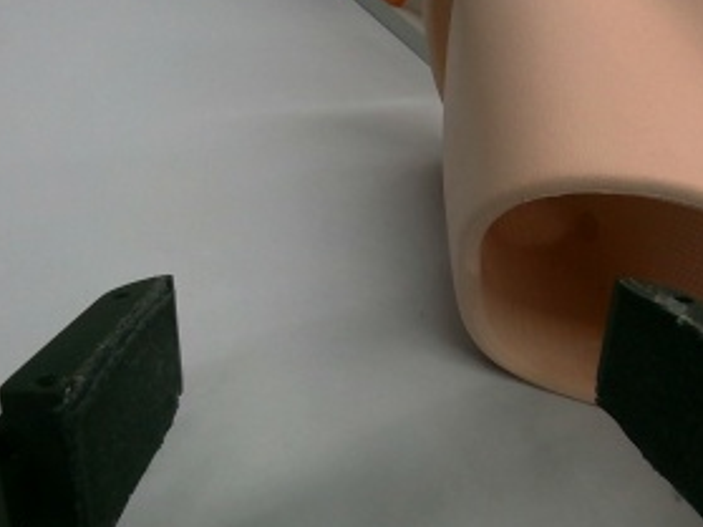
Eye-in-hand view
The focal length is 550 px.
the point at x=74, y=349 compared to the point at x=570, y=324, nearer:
The point at x=74, y=349
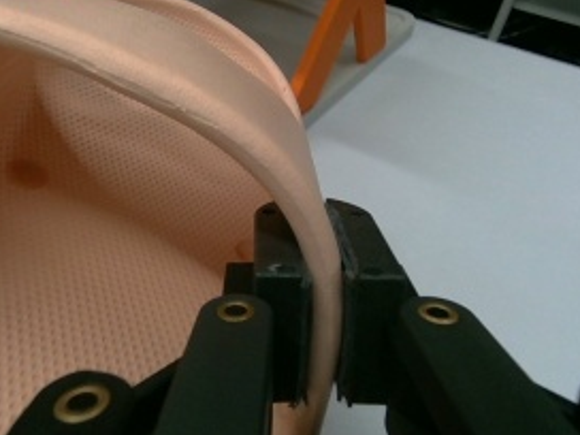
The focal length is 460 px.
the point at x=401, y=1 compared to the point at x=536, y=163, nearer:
The point at x=536, y=163
